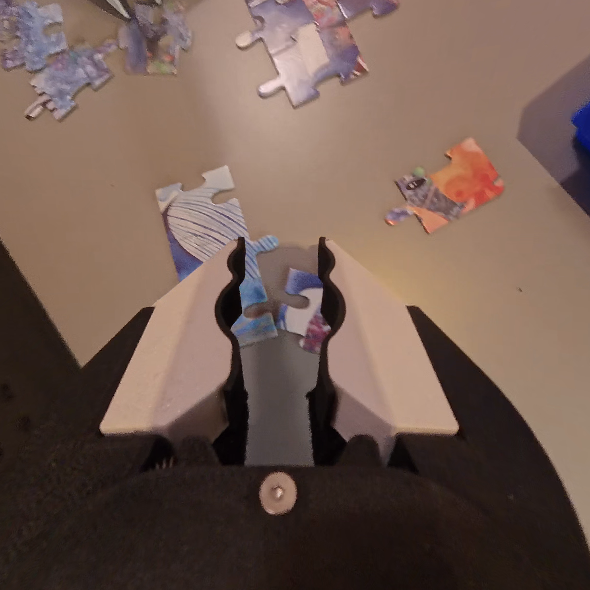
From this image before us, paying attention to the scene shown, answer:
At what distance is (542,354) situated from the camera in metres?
0.169

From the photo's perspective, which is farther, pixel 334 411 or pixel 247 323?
pixel 247 323

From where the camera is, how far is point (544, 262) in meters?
0.169

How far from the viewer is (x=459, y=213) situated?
6.75 inches

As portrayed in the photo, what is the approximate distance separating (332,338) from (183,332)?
0.039 meters

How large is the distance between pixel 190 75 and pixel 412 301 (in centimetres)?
18.6

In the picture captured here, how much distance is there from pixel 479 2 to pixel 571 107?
7.7 cm

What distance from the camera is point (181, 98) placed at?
18.4 centimetres

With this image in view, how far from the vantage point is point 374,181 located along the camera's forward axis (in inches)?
6.93

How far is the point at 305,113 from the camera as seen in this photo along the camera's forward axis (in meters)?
0.178

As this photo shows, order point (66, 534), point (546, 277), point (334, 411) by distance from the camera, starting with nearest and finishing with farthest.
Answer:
point (66, 534), point (334, 411), point (546, 277)

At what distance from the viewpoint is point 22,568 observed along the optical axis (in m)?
0.044

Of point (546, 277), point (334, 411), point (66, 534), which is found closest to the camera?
point (66, 534)

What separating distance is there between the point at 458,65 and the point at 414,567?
21.8cm

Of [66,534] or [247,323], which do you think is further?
[247,323]

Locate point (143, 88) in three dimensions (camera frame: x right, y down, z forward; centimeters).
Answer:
(-9.4, -12.8, 18.5)

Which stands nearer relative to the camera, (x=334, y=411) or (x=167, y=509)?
(x=167, y=509)

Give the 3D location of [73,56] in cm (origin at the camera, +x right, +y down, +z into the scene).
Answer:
(-14.2, -15.3, 18.9)

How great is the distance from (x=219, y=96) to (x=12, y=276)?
16.6cm

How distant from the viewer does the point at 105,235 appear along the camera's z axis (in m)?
0.188

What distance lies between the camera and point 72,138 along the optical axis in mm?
189

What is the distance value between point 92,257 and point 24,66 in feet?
0.452

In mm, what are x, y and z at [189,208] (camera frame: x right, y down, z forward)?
(-63, -52, 184)
